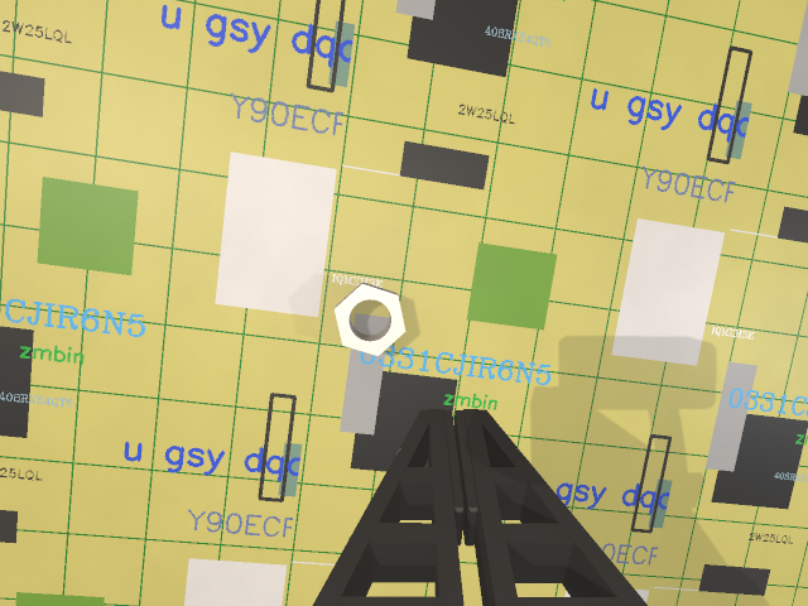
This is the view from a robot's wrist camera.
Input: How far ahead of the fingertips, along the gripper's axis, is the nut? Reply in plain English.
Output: 4.2 in from the fingertips.
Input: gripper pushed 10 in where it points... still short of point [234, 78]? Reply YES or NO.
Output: NO
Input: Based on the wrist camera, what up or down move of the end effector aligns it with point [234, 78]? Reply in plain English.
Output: That's 2.6 in up, gripper frame.
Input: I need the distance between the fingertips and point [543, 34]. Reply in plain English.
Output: Around 8.5 in, I'd say.
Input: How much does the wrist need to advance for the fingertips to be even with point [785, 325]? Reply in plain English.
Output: 5.7 in ahead.
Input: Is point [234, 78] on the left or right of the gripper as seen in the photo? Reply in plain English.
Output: Pretty sure it's left.
